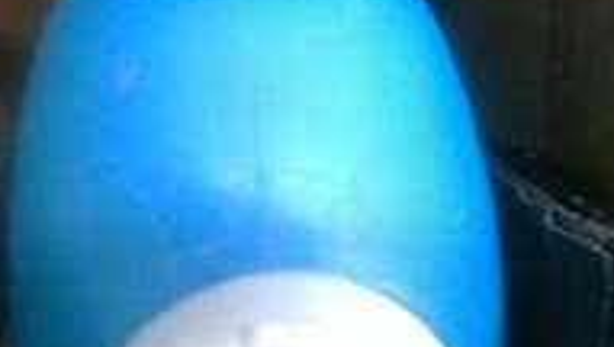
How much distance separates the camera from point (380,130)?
approx. 70 mm
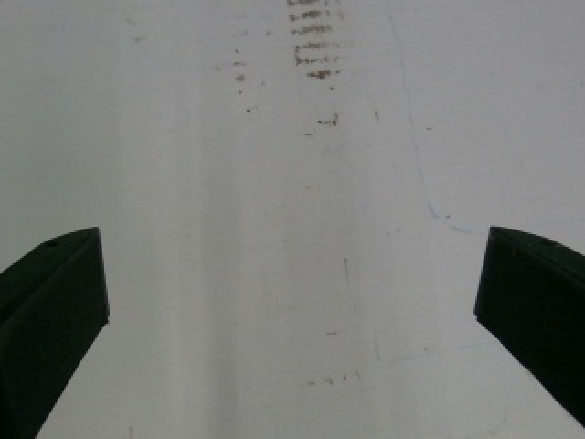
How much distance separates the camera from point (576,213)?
approx. 305 mm
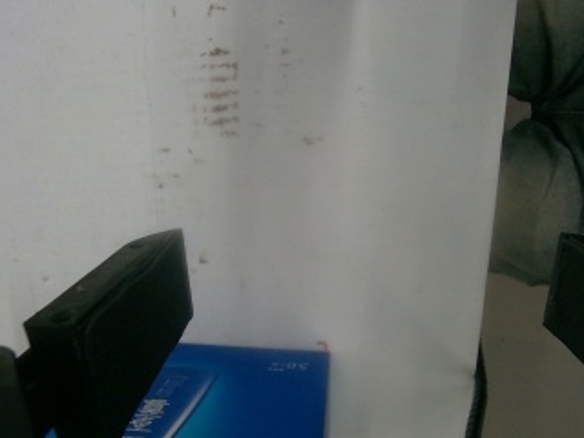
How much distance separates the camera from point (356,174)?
approx. 338 mm
